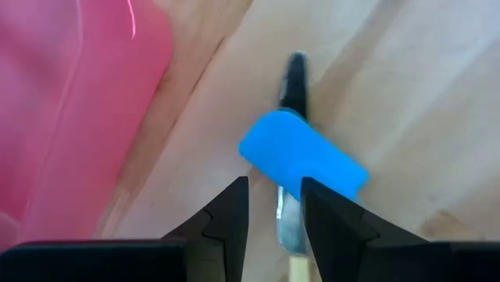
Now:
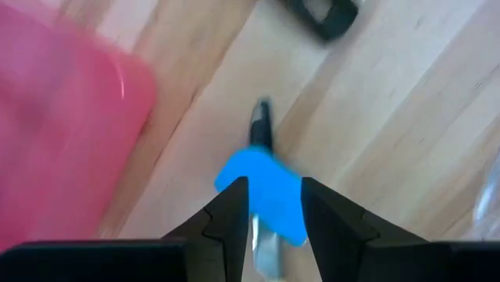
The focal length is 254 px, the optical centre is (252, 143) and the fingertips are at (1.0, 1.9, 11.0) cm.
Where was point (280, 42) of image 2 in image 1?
out of view
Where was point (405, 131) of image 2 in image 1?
[470, 99]
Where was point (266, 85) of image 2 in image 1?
[302, 37]
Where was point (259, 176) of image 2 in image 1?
[290, 142]
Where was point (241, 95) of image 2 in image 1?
[271, 50]
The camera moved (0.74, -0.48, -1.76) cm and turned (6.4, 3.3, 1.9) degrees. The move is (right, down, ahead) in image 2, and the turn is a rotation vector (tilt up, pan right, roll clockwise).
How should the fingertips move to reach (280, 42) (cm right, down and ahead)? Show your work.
Match in image 1: out of view, so can't triangulate
Depth ≈ 13.0 cm
Right of the camera = (x - centre x) * depth / focal length = (280 - 252) * 13.0 / 254 = 1.4 cm
Down from the camera = (y - centre y) * depth / focal length = (42 - 143) * 13.0 / 254 = -5.2 cm
Offset = (right, down, depth) - fingertips = (1.4, -5.2, 13.0) - (1.0, 1.9, 11.0) = (0.4, -7.1, 2.0) cm
Between the fingers? no
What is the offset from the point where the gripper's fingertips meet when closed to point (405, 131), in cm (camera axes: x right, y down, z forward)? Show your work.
Match in image 1: (470, 99)
Lens distortion: small
Corrected for the turn = (470, 99) rotated by (-6.4, -3.3, -1.9) degrees = (442, 123)
Disparity in x = 442 - 405 = 37 px
Pixels from centre = 442 - 252 = 190 px
Depth = (focal length * move right - pixels from centre * move ahead) / disparity = (254 * 0.74 - 190 * (-1.76)) / 37 = (187.96 - (-334.4)) / 37 = 522.36 / 37 = 14.1 cm
Right of the camera = (x - centre x) * depth / focal length = (405 - 252) * 14.1 / 254 = 8.5 cm
Down from the camera = (y - centre y) * depth / focal length = (131 - 143) * 14.1 / 254 = -0.7 cm
Offset = (right, down, depth) - fingertips = (8.5, -0.7, 14.1) - (1.0, 1.9, 11.0) = (7.5, -2.6, 3.1) cm
Between the fingers? no
